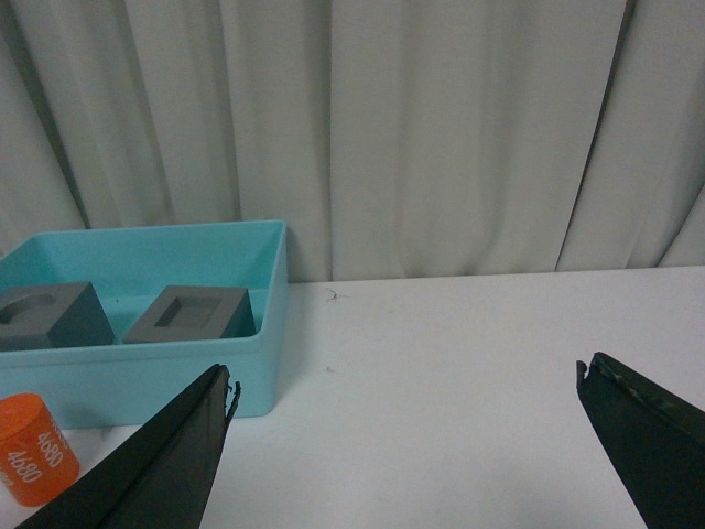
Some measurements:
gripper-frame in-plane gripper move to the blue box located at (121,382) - 20.8 cm to the left; 20.3 cm down
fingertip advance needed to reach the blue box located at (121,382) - 20.0 cm
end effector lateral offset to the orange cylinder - 24.7 cm to the left
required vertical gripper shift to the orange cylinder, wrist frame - 22.0 cm down
